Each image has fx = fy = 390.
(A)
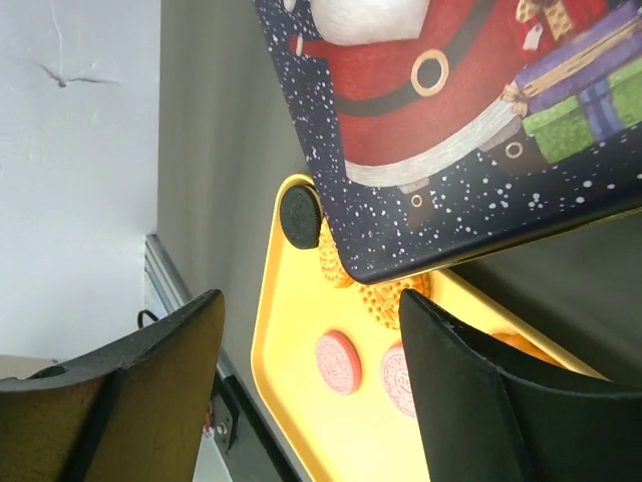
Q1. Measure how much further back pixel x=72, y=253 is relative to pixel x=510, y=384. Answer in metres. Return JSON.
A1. {"answer_m": 0.60}

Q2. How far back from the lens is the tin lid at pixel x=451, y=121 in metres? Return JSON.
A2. {"answer_m": 0.11}

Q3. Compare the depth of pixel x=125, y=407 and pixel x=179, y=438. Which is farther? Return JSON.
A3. {"answer": "pixel x=179, y=438"}

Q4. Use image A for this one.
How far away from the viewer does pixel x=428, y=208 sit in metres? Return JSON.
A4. {"answer_m": 0.13}

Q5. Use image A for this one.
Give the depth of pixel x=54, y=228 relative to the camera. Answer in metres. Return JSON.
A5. {"answer_m": 0.63}

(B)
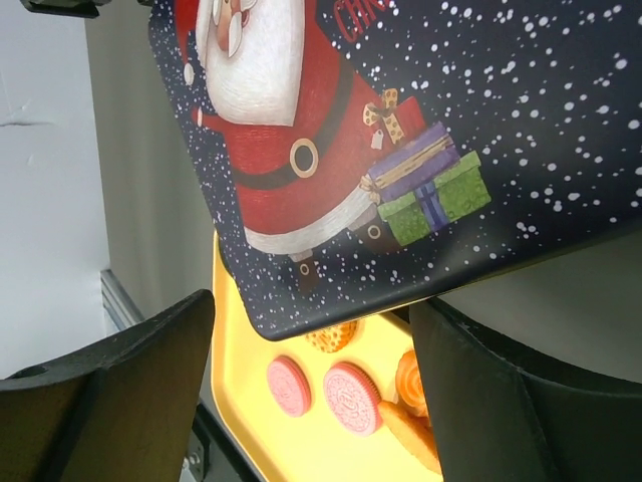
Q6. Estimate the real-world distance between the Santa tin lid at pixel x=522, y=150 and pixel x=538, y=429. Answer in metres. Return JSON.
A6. {"answer_m": 0.06}

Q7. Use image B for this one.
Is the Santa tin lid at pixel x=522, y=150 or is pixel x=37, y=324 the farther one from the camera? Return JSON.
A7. {"answer": "pixel x=37, y=324"}

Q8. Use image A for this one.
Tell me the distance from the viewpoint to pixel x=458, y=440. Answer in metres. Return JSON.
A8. {"answer_m": 0.09}

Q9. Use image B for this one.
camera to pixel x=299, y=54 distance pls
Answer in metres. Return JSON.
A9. {"answer_m": 0.13}

